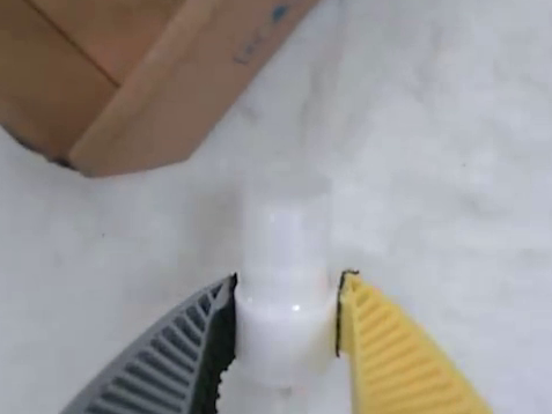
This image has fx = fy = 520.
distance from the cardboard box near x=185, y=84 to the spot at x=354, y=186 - 5.9 centimeters
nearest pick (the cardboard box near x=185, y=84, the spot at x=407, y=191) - The cardboard box near x=185, y=84
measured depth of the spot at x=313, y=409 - 15.3 centimeters
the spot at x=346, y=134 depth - 14.4 centimeters
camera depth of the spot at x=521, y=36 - 13.2 centimeters
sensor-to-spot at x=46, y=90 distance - 12.2 centimeters
